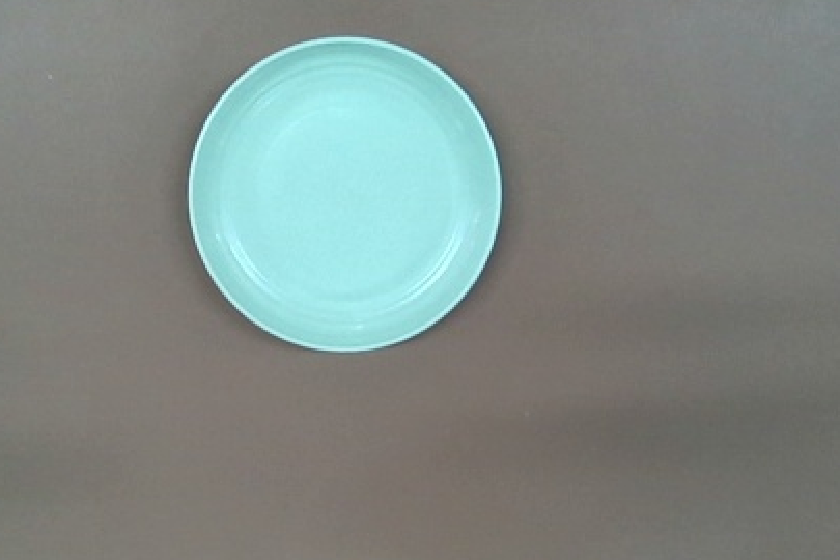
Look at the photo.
**Question:** Before I do anything, I need to know how wide the green plate is.
a) 0.372 m
b) 0.199 m
**Answer:** b

**Question:** Find the distance between the green plate and the camera.
a) 0.752 m
b) 0.530 m
**Answer:** b

